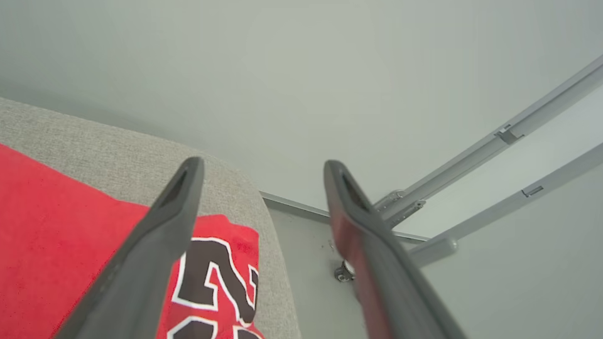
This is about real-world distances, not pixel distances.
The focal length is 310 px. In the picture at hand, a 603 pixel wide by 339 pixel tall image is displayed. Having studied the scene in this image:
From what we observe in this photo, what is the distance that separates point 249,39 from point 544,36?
50.6 centimetres

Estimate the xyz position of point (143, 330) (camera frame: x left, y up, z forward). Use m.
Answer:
(0.032, -0.033, 0.060)

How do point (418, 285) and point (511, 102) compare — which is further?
point (511, 102)

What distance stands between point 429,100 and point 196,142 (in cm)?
48.0

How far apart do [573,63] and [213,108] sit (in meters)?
0.660

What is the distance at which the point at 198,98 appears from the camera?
0.524 metres

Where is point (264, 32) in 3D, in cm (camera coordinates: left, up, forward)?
(5.8, 21.3, 45.8)

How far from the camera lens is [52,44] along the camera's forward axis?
1.265ft

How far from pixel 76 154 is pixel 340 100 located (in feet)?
1.571

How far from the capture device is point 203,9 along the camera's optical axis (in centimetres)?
40.7

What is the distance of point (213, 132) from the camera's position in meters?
0.597

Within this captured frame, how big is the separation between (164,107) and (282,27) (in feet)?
0.820

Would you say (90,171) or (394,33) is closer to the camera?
(90,171)

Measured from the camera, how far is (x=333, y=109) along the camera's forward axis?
0.618 meters

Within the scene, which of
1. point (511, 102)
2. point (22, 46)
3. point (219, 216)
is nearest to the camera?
point (219, 216)

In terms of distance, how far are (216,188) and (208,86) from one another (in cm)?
29.2

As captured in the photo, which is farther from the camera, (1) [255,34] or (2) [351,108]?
(2) [351,108]

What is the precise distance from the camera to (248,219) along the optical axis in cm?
29.1

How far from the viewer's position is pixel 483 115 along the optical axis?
2.208 feet

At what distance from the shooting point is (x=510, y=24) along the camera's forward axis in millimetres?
527

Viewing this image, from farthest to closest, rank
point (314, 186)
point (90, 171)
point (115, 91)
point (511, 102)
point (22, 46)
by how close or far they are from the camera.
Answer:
1. point (314, 186)
2. point (511, 102)
3. point (115, 91)
4. point (22, 46)
5. point (90, 171)

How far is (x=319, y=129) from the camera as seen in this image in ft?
2.150

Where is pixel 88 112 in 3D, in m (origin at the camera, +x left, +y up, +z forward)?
(0.372, 0.100, 0.487)
